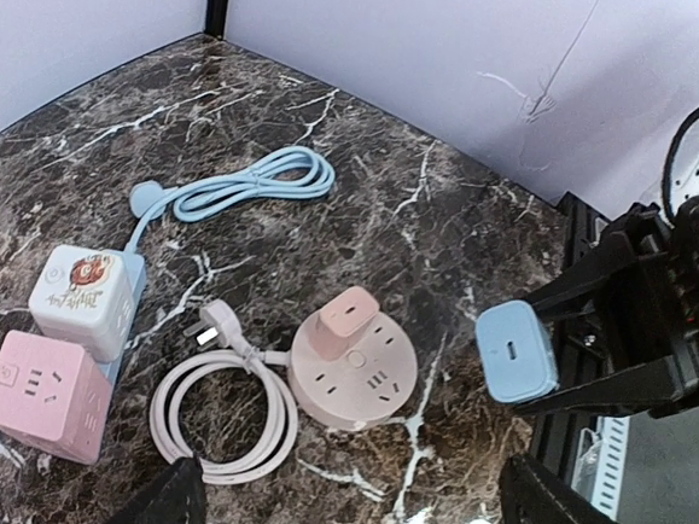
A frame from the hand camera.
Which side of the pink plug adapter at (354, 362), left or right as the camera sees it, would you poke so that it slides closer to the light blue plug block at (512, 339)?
left
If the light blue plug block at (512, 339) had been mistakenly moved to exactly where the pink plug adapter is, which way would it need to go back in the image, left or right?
right
